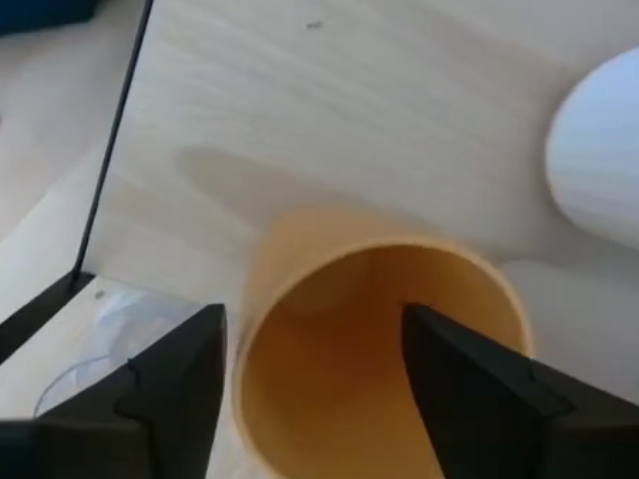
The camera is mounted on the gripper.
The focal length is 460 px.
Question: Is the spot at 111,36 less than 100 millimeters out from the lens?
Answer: nope

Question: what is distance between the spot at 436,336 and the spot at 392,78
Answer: about 139 millimeters

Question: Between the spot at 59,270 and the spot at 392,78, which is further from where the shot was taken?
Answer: the spot at 59,270

